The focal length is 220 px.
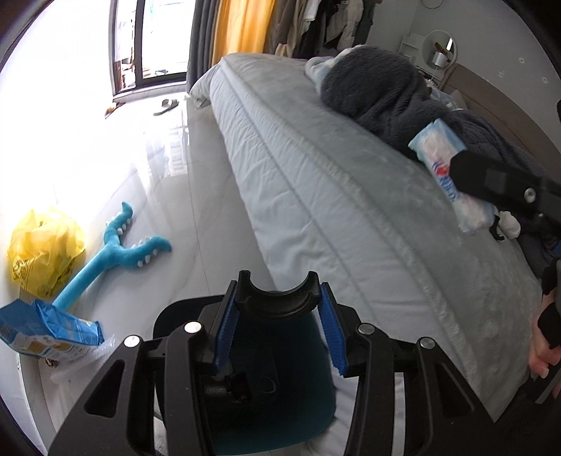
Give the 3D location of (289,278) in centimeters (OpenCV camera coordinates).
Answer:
(1.7, 7.2, 33.4)

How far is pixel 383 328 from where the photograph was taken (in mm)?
178

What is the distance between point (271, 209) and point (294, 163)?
0.086 meters

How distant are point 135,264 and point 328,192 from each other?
1.879ft

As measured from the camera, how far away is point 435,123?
7.1 centimetres

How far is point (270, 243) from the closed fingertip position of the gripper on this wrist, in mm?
252

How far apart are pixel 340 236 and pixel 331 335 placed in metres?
0.159

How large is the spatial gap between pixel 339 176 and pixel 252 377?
45.9 centimetres

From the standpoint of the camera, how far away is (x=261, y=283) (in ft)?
1.962

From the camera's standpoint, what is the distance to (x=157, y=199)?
714 mm

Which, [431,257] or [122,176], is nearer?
[431,257]

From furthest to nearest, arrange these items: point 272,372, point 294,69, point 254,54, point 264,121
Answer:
point 254,54
point 294,69
point 272,372
point 264,121

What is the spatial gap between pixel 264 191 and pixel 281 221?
0.070 metres

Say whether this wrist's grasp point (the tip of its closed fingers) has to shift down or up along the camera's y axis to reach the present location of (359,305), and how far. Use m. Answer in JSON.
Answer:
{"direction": "down", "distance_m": 0.041}

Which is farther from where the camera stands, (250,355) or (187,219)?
(187,219)

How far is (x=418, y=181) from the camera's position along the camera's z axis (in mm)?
246

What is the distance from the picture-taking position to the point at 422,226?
192 mm

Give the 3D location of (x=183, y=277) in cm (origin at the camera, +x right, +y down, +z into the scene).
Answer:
(-27.2, 12.8, 56.3)

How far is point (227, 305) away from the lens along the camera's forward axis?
96mm

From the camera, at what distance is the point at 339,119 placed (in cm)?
32.2

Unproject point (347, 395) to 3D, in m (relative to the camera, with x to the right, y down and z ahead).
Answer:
(0.085, 0.202, 0.201)

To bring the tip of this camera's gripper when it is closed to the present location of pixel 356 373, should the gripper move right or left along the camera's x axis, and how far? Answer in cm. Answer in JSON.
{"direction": "right", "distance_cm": 2.9}

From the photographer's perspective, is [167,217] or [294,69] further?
[167,217]

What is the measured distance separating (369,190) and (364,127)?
7.12 inches

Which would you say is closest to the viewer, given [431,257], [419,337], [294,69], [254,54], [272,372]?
[419,337]

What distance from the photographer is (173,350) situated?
0.199 feet

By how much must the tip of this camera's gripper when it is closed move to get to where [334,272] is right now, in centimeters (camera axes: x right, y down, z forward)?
(6.4, 1.0, 10.8)
